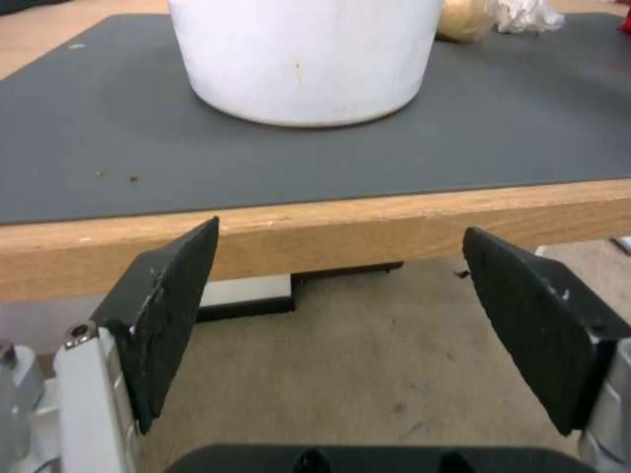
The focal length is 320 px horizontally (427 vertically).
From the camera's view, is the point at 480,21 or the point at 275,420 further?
the point at 275,420

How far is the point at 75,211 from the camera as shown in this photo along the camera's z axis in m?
0.145

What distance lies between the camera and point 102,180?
16.1 cm

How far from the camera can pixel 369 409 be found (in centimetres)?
87.6

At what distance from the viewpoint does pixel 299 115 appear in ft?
0.633

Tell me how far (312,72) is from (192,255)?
0.109 meters

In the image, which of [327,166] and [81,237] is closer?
[81,237]

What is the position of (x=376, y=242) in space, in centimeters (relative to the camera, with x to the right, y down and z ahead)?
(3.0, 0.1, 15.7)

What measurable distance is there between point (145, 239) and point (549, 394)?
15.1 centimetres

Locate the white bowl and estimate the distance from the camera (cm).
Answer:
(303,60), 17.2 cm

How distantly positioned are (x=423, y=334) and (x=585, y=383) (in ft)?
3.419

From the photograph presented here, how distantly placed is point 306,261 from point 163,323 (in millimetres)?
78

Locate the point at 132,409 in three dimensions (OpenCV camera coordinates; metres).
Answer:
(-0.045, 0.032, 0.078)

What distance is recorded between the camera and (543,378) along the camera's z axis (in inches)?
3.44

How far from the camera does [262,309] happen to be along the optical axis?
43.54 inches

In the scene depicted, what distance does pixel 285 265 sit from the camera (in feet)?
0.510

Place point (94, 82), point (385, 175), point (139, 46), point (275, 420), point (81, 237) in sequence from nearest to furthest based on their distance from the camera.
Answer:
point (81, 237) → point (385, 175) → point (94, 82) → point (139, 46) → point (275, 420)

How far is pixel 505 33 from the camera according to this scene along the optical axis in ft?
1.324
